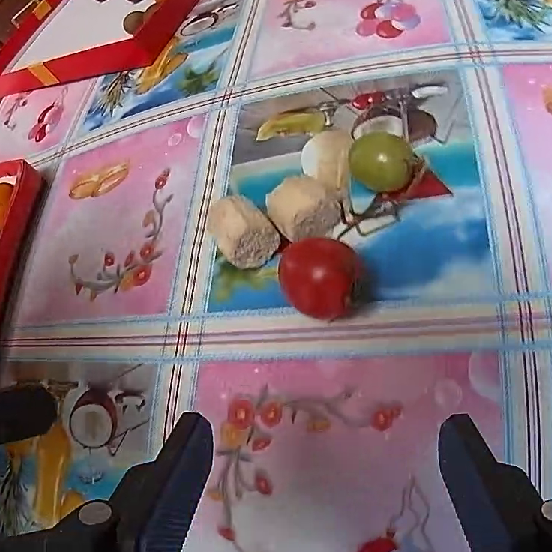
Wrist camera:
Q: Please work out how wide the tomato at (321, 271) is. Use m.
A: 0.030m
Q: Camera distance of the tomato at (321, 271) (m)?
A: 0.161m
